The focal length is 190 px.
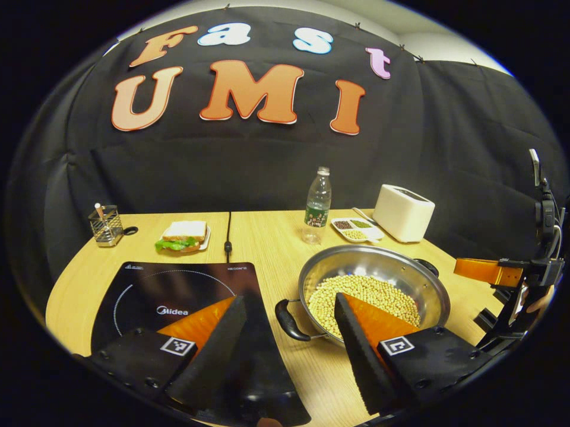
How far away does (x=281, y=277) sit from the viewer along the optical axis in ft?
1.16

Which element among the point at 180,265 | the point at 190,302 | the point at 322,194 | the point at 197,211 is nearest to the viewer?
the point at 190,302

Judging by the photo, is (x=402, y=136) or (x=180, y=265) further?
(x=402, y=136)

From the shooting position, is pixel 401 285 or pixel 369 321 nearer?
pixel 369 321

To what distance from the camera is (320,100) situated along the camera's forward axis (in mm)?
641

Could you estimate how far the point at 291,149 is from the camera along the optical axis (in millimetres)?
696

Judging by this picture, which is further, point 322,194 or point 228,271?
point 322,194

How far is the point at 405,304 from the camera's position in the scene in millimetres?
264

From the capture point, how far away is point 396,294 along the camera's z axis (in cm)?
29.2

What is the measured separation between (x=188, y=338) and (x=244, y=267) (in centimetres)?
24.8

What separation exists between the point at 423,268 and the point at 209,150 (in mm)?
732

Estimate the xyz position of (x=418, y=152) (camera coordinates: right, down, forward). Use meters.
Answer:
(0.823, -0.436, 0.903)

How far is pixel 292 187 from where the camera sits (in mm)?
772

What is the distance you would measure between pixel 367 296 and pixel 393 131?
93.3 cm

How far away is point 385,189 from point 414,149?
0.56 meters

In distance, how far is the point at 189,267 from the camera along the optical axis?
28.7 centimetres

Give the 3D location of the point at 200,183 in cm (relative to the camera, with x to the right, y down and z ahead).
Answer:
(-31.2, -12.7, 65.0)

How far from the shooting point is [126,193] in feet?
1.93

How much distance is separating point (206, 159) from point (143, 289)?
54.2 cm

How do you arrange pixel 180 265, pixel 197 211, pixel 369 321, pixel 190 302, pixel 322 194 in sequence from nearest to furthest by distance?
pixel 369 321 → pixel 190 302 → pixel 180 265 → pixel 322 194 → pixel 197 211

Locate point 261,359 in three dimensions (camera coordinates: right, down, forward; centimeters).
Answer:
(-2.6, 17.7, 14.5)

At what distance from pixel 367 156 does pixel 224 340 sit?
0.95 meters

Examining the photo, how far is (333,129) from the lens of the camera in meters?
0.72
